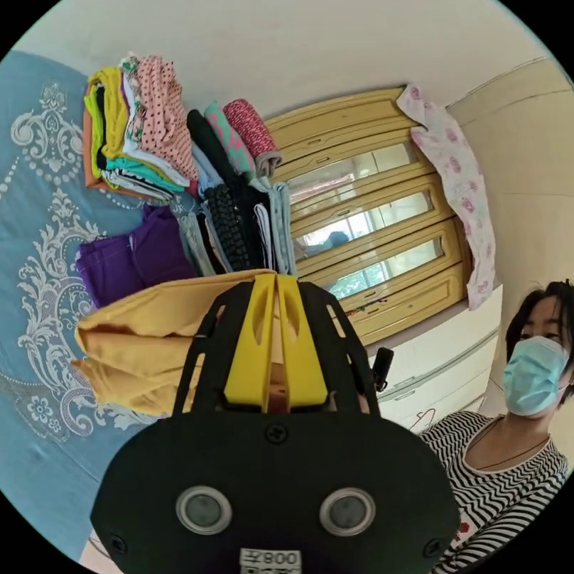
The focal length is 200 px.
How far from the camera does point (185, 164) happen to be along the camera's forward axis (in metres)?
0.53

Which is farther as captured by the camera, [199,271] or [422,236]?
[422,236]

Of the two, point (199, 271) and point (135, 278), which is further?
point (199, 271)

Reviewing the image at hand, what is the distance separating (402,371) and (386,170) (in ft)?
6.96

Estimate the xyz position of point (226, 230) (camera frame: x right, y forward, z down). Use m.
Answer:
(-0.262, 0.830, -0.248)

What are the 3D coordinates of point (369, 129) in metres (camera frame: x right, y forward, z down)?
(0.722, 1.310, -1.327)

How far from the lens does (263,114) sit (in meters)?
1.30

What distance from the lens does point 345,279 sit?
1824 mm

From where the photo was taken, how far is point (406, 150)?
4.490 feet

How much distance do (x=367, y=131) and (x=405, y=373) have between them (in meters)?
2.53

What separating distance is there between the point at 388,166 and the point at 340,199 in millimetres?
550

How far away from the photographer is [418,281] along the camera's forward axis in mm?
1747

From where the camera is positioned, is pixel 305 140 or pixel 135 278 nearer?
pixel 135 278

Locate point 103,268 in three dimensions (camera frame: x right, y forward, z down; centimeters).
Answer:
(-45.6, 36.5, -4.5)

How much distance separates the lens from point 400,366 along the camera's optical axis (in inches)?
78.27

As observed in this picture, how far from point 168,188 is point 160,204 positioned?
0.250ft

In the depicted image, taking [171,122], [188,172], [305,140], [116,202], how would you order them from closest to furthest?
1. [171,122]
2. [116,202]
3. [188,172]
4. [305,140]

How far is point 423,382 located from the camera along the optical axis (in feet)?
6.78

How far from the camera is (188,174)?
1.960ft

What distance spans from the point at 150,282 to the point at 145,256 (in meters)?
0.08

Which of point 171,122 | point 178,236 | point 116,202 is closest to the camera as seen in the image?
point 171,122

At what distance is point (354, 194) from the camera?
154.4cm

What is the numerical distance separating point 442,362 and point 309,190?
2495 millimetres
